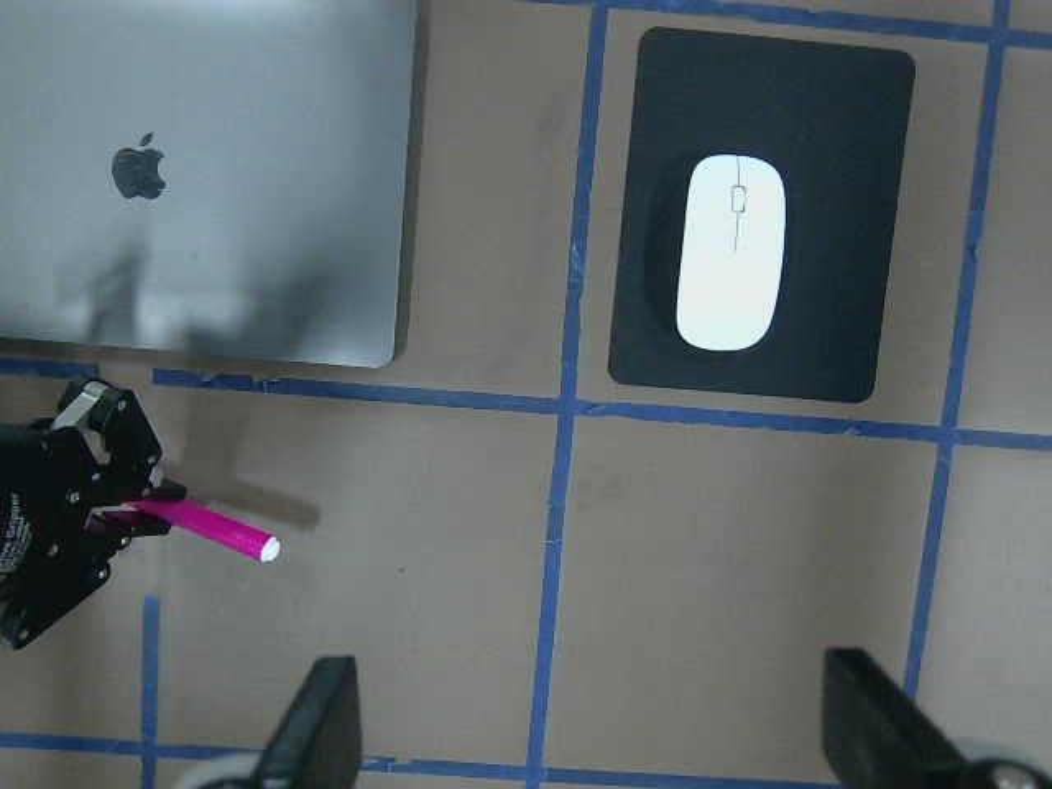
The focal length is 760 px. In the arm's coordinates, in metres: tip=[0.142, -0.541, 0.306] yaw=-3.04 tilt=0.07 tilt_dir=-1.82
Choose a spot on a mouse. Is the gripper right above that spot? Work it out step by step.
Mouse: pixel (732, 253)
Where the gripper would land: (538, 465)
Gap right in the image ≈ 0.112 m
Gap up in the image ≈ 0.123 m
Image right, in the arm's axes = (cos(yaw), sin(yaw)) = (cos(-3.04), sin(-3.04)) = (-0.995, -0.101)
Image up, in the arm's axes = (-sin(yaw), cos(yaw)) = (0.101, -0.995)
Move = gap right × image right + gap up × image up = 0.112 × (-0.995, -0.101) + 0.123 × (0.101, -0.995) = (-0.099, -0.134) m
Target = tip + move = (0.142, -0.541) + (-0.099, -0.134) = (0.043, -0.675) m
Length of the move = √((-0.099)² + (-0.134)²) = 0.167 m
Lined up (within 0.02 m)? 0.167 ≥ 0.02, so no
